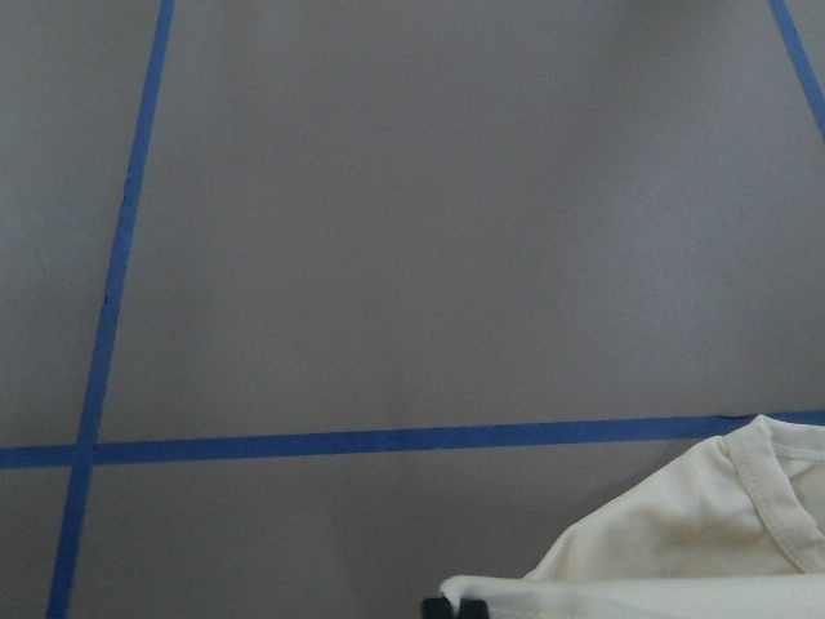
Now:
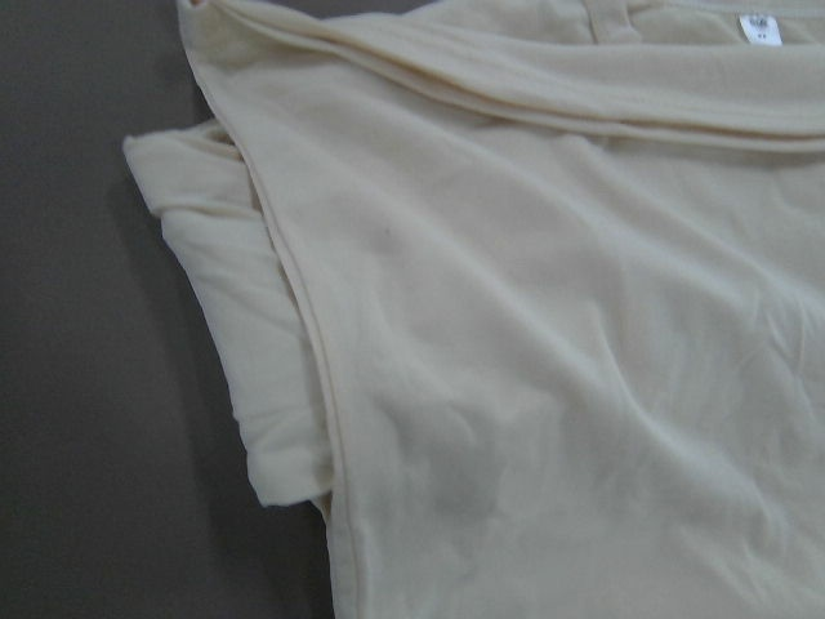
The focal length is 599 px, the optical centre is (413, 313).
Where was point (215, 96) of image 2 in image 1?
out of view
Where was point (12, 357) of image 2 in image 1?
out of view
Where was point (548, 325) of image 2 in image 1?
out of view
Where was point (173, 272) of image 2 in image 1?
out of view
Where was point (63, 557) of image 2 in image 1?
out of view
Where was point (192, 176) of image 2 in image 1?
out of view
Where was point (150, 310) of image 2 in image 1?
out of view
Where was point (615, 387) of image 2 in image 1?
out of view
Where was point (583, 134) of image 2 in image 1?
out of view
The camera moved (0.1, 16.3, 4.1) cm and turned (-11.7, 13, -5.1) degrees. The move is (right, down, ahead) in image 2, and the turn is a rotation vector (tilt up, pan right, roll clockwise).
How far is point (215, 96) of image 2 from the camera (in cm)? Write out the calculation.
Same point in image 1: out of view, so can't triangulate
Estimated depth ~ 21.4 cm
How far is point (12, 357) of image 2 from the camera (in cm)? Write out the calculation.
Same point in image 1: out of view, so can't triangulate
Estimated depth ~ 18.8 cm
